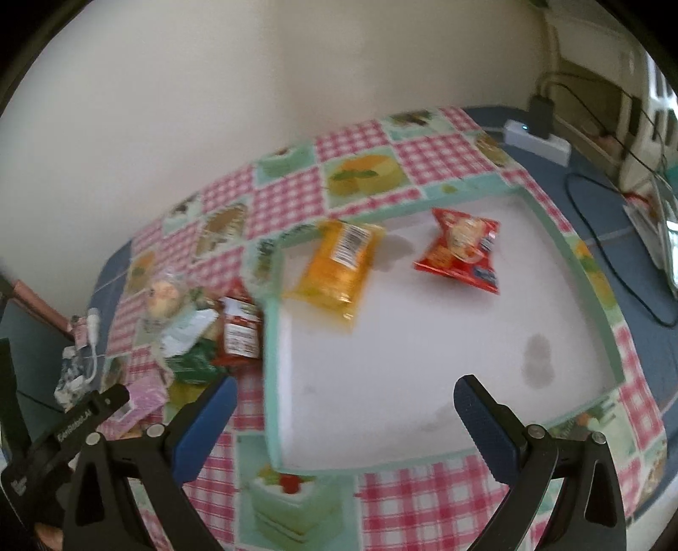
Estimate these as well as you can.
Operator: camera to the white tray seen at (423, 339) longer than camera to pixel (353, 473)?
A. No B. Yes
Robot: B
